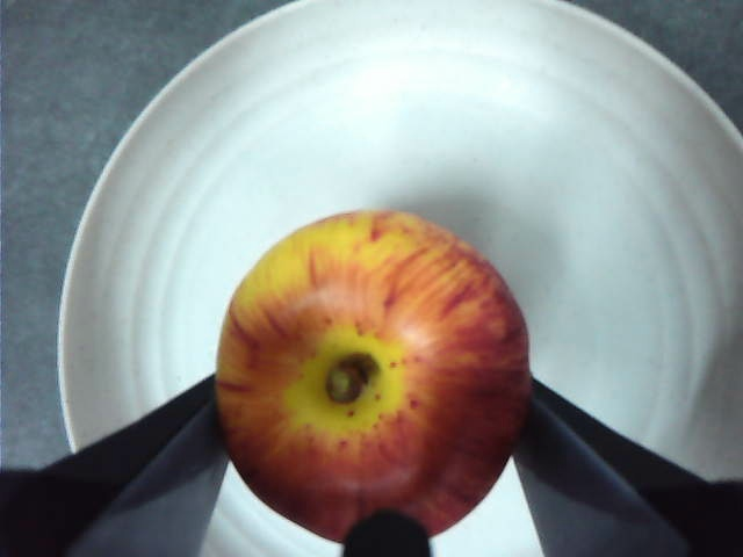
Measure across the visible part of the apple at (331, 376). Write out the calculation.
True span: about 6.0 cm
Endpoints: (216, 382), (528, 366)
Apparent span = sqrt((528 - 216)^2 + (382 - 366)^2) = 312 px
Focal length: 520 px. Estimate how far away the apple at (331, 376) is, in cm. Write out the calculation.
Distance = focal length * true span / apparent span = 520 * 6.0 / 312 = 10.0 cm
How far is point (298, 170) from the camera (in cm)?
17.6
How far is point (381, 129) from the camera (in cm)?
17.2
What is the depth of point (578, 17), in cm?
14.1
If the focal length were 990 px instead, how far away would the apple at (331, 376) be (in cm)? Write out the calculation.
Distance = focal length * true span / apparent span = 990 * 6.0 / 312 = 19.0 cm
